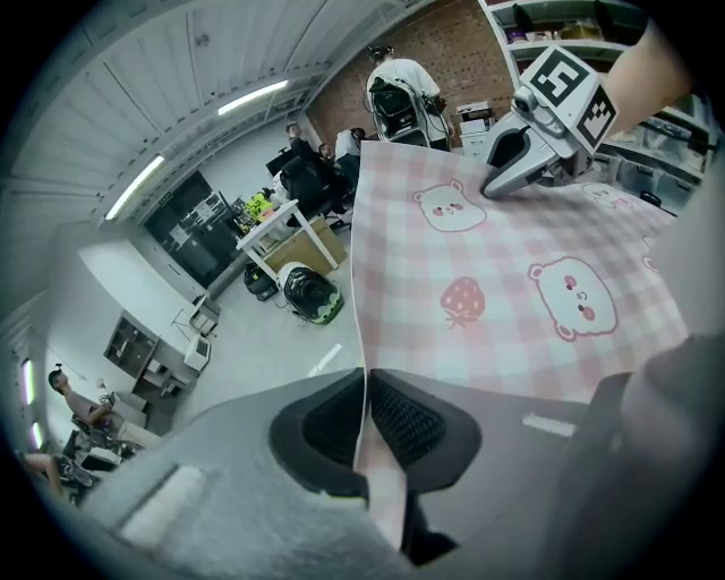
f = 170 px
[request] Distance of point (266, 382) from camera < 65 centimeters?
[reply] no
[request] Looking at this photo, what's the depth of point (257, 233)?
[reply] 112.8 centimeters
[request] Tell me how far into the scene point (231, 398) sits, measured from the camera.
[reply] 113.6 centimeters
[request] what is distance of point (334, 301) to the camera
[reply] 120.5 centimeters
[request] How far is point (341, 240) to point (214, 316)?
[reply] 265.7 centimeters
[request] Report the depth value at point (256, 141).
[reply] 299.9 centimeters
